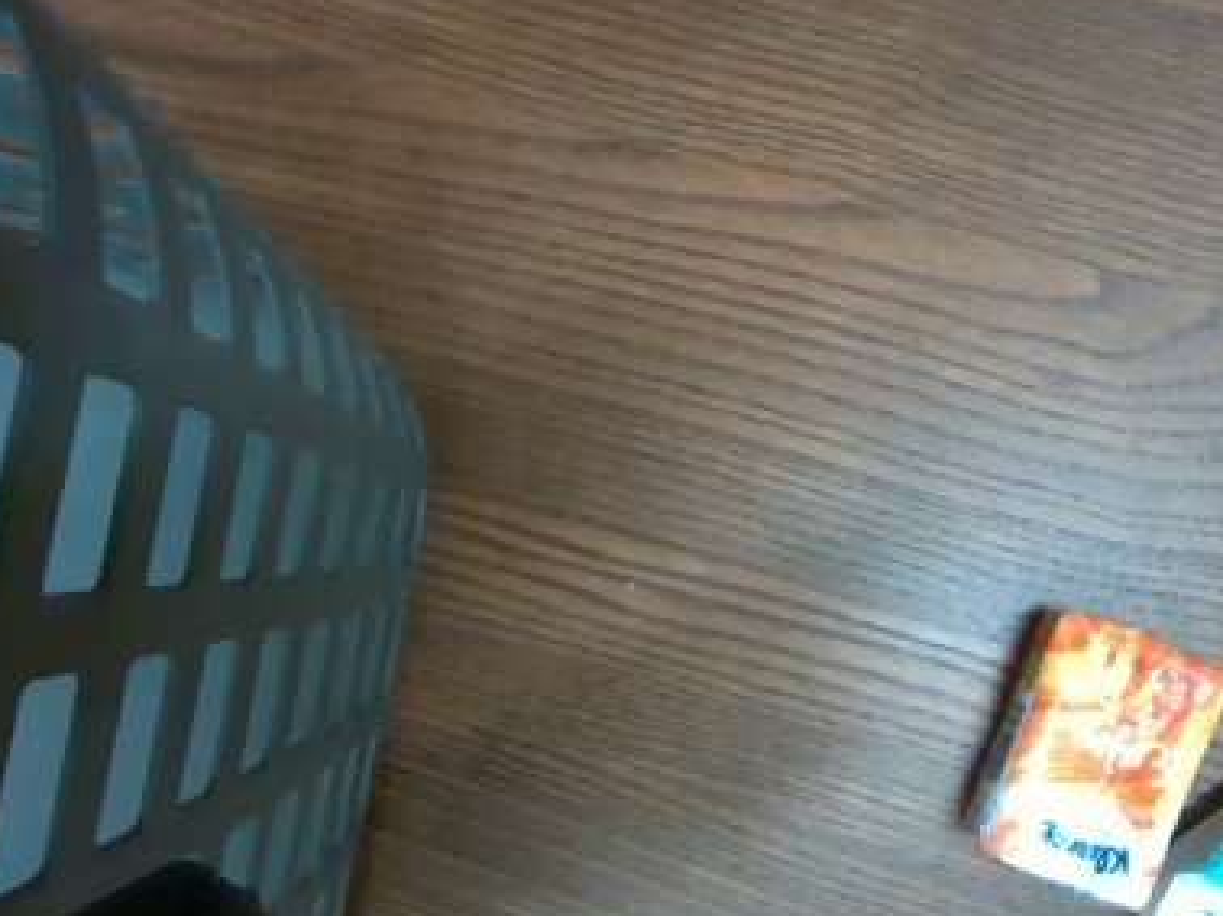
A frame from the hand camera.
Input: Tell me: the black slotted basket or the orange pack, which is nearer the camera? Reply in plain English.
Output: The black slotted basket, by the look of it.
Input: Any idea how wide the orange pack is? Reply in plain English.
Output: It's about 5.5 cm across.
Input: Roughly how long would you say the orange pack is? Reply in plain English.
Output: It's 7.7 cm long.
